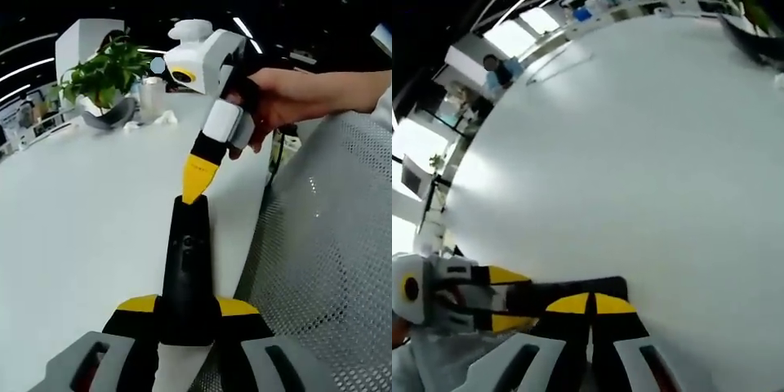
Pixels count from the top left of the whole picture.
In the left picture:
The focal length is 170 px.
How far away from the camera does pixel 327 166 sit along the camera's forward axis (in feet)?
0.44

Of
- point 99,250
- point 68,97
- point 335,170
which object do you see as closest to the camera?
point 335,170

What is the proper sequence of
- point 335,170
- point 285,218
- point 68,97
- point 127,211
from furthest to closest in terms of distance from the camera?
point 68,97 > point 127,211 > point 285,218 > point 335,170

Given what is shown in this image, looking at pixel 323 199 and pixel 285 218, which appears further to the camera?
pixel 285 218

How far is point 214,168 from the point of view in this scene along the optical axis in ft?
0.46

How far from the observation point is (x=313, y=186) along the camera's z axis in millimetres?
147

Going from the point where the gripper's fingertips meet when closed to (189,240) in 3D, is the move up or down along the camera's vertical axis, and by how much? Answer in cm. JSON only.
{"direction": "up", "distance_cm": 2.5}

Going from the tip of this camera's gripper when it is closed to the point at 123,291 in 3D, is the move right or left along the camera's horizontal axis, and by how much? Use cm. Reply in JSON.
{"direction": "left", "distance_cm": 5.3}

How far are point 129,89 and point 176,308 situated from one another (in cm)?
62.2

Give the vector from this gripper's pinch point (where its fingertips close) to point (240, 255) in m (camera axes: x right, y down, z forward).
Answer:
(0.049, -0.006, 0.031)

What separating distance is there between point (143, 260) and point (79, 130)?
0.63 metres

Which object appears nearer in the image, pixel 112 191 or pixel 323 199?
pixel 323 199

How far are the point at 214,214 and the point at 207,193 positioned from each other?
36 millimetres

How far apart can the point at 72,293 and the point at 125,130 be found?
1.419 feet

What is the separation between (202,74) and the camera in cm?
14.3

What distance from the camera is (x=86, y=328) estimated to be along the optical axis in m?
0.09

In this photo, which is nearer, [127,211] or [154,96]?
[127,211]

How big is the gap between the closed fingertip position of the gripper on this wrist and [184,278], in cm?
0.9

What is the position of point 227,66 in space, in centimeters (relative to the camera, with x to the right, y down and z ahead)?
(2.8, -11.4, 11.8)

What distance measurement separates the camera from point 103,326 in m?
0.09

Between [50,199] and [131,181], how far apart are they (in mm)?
152

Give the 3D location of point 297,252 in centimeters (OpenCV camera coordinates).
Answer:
(9.3, 4.9, 13.0)

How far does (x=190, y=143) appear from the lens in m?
0.35

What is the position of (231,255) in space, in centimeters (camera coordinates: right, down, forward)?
(3.3, 5.4, 15.1)

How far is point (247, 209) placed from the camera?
0.20 metres

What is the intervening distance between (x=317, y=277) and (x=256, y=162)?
23.1cm

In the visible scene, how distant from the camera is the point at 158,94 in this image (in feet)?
1.44
